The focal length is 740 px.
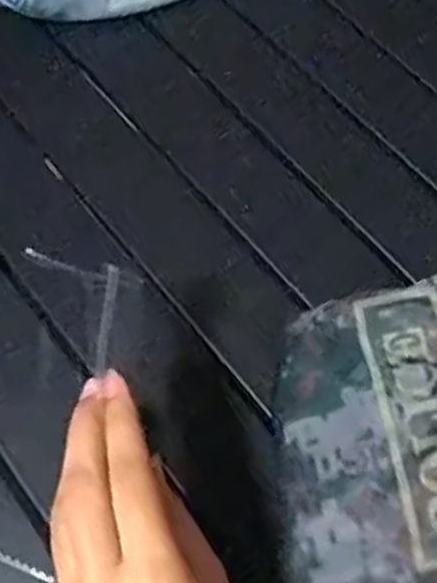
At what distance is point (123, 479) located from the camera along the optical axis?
286 millimetres

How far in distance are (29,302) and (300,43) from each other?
10.13 inches

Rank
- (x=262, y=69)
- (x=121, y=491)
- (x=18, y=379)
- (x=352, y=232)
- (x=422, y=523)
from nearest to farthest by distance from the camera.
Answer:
(x=121, y=491) < (x=422, y=523) < (x=18, y=379) < (x=352, y=232) < (x=262, y=69)

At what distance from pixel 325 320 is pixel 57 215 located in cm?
18.5

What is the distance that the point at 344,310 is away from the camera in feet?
1.127

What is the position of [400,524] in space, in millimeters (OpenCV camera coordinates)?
(79, 101, 320)

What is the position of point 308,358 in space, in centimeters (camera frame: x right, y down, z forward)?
(4.3, 3.2, 35.2)

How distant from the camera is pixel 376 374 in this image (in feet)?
1.094

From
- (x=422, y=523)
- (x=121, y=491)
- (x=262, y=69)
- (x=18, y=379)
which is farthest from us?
(x=262, y=69)

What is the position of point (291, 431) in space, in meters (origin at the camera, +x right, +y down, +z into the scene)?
(0.035, 0.066, 0.349)

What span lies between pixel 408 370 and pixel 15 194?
0.259m

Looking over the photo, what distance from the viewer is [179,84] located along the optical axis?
0.491m

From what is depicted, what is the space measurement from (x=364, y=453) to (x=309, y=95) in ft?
0.842

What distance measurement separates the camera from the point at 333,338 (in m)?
0.346

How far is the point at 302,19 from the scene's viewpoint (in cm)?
52.3

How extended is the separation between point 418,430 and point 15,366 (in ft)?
0.685

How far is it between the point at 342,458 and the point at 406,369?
1.95 inches

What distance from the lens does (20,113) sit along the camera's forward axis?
47.9cm

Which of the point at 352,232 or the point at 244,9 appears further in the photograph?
the point at 244,9

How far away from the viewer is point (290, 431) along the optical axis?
349 millimetres

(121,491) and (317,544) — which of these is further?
(317,544)

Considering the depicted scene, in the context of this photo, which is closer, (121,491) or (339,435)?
(121,491)

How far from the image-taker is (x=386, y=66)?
50.6 centimetres
